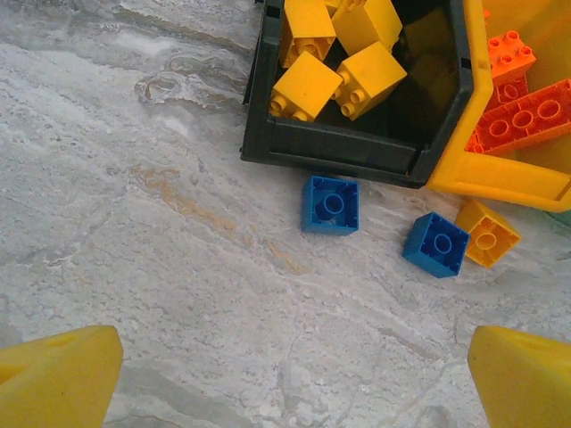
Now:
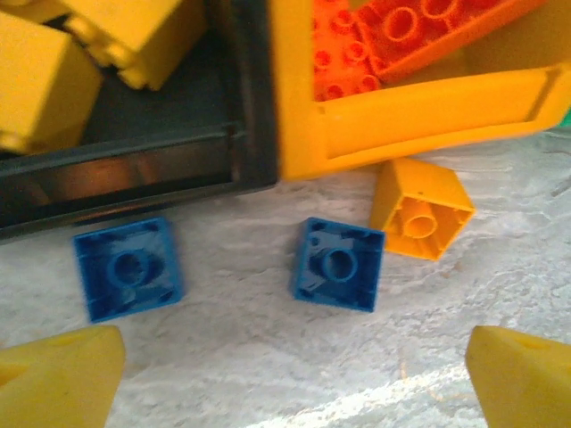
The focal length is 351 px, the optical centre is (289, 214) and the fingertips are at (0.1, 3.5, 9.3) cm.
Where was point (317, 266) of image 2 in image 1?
[431, 240]
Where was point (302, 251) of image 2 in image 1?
[421, 231]
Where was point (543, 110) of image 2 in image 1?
[565, 197]
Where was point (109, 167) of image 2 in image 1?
[356, 145]
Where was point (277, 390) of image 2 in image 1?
[380, 315]
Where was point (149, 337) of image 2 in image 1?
[315, 255]
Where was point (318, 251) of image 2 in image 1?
[431, 232]
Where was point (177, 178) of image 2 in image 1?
[381, 164]
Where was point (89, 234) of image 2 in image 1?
[320, 177]
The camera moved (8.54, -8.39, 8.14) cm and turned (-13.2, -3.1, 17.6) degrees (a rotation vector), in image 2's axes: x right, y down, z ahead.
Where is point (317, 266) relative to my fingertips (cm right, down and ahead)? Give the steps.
Match in image 1: (431, 240)
Lens distortion: small
With the camera's turn undone = (431, 240) rotated by (13.2, 3.1, -17.6) degrees = (446, 110)
Shift in y = 110 - 266 = -156 px
Pixels from centre = 110 - 214 = -104 px
Depth = (focal length * move down - pixels from centre * move ahead) / shift = (351 * (-8.39) - (-104) * 8.14) / (-156) = (-2944.89 - (-846.56)) / (-156) = -2098.33 / (-156) = 13.5 cm
Right of the camera = (x - centre x) * depth / focal length = (317 - 289) * 13.5 / 351 = 1.1 cm
Down from the camera = (y - centre y) * depth / focal length = (266 - 214) * 13.5 / 351 = 2.0 cm
From the fingertips = (right, down, depth) - fingertips = (1.1, 2.0, 13.5) - (0.1, 3.5, 9.3) = (1.0, -1.5, 4.2) cm
Is that point where the fingertips would close? no
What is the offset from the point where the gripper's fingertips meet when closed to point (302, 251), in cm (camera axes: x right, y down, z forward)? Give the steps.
Match in image 1: (421, 231)
Lens distortion: small
With the camera's turn undone = (421, 231) rotated by (13.2, 3.1, -17.6) degrees = (433, 104)
Shift in y = 104 - 251 = -147 px
Pixels from centre = 104 - 214 = -110 px
Depth = (focal length * move down - pixels from centre * move ahead) / shift = (351 * (-8.39) - (-110) * 8.14) / (-147) = (-2944.89 - (-895.4)) / (-147) = -2049.49 / (-147) = 13.9 cm
Right of the camera = (x - centre x) * depth / focal length = (302 - 289) * 13.9 / 351 = 0.5 cm
Down from the camera = (y - centre y) * depth / focal length = (251 - 214) * 13.9 / 351 = 1.5 cm
From the fingertips = (right, down, depth) - fingertips = (0.5, 1.5, 13.9) - (0.1, 3.5, 9.3) = (0.4, -2.0, 4.6) cm
Is that point where the fingertips would close? no
